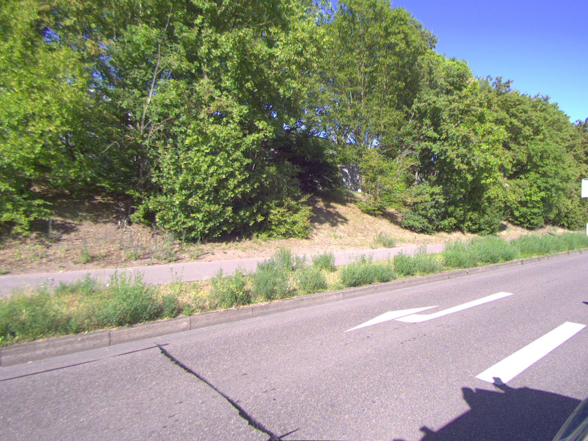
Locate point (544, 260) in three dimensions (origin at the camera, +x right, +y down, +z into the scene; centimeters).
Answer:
(942, 146, 1343)

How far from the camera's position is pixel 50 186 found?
11.1m

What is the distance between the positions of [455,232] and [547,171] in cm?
1213

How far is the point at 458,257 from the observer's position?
32.7 feet

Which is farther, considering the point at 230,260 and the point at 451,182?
the point at 451,182

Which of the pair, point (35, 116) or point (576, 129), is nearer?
point (35, 116)

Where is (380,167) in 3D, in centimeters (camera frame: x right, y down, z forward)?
(476, -281, 1987)

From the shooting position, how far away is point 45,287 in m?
5.43

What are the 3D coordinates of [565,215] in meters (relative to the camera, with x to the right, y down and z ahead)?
(25.35, -0.46, 33.26)

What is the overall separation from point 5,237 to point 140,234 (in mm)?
2896

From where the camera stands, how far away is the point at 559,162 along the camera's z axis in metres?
27.3

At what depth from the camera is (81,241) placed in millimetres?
9169

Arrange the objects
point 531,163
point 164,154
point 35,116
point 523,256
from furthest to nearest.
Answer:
point 531,163, point 523,256, point 164,154, point 35,116

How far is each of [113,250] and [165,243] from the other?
1346mm

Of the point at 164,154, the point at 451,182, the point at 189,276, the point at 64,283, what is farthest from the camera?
the point at 451,182

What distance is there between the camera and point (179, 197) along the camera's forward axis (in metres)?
9.81

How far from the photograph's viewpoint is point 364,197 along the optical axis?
19.6 metres

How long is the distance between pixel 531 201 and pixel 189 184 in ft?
86.3

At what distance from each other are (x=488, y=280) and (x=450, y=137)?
9.28 meters

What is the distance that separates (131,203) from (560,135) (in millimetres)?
30961

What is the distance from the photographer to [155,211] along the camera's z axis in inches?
464

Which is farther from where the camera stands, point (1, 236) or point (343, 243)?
point (343, 243)

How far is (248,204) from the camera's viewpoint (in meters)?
12.6
